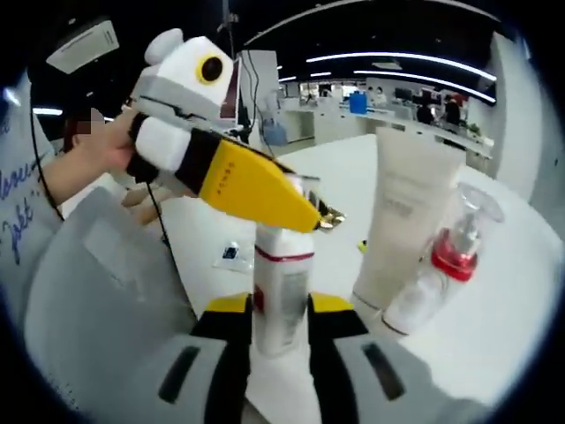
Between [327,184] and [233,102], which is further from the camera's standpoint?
[233,102]

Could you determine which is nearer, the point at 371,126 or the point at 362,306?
the point at 362,306

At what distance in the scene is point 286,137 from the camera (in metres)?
3.499

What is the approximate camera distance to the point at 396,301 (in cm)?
8.8

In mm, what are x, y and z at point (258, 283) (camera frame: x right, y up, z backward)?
(-12, -40, -97)

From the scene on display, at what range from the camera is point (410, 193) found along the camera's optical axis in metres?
0.092

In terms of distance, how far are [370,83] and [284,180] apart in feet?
19.478

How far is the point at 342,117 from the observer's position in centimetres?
236.9

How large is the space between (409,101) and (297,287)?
17.697 feet

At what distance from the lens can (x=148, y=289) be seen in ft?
0.688

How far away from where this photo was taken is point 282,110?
336.7cm

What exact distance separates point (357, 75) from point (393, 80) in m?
1.095

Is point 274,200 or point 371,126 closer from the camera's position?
point 274,200

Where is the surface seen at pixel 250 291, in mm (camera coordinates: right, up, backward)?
(-38, -102, -217)

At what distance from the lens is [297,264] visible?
8.9 cm

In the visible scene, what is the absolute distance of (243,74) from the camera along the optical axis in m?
3.427

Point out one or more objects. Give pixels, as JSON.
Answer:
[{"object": "clear cap", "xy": [469, 231]}]
